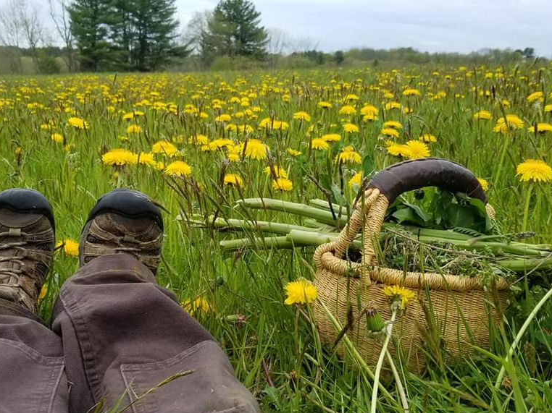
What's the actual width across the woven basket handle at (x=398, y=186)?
About 3.2 cm.
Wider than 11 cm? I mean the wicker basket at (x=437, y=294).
Yes.
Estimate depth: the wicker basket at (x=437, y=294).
About 71.8 cm.
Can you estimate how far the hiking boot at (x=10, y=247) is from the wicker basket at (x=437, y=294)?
About 63.5 cm.
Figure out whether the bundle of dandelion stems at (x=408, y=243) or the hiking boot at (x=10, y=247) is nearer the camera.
The bundle of dandelion stems.
